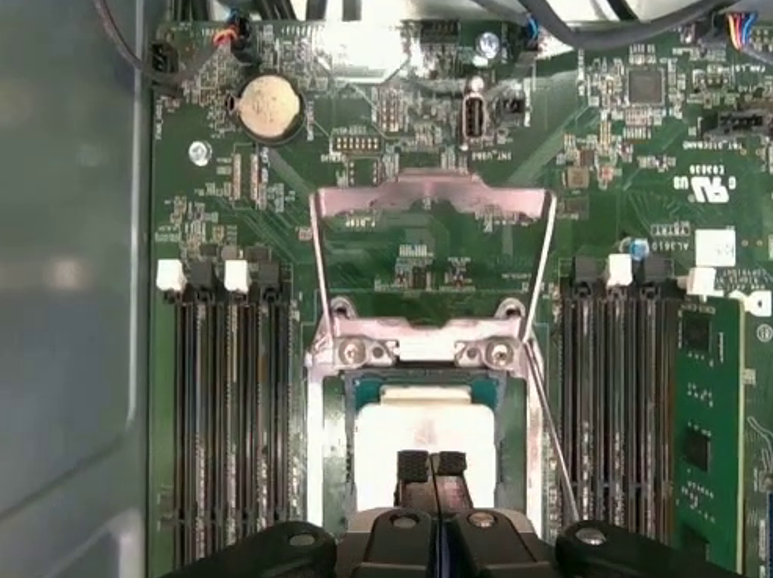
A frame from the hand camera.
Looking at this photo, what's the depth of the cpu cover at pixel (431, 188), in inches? 8 inches
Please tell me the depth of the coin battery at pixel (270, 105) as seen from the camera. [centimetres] 20 centimetres
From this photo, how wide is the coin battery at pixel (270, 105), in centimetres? 2 centimetres
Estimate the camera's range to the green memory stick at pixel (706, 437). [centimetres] 18 centimetres
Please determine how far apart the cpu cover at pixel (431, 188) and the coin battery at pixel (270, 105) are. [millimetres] 58 millimetres
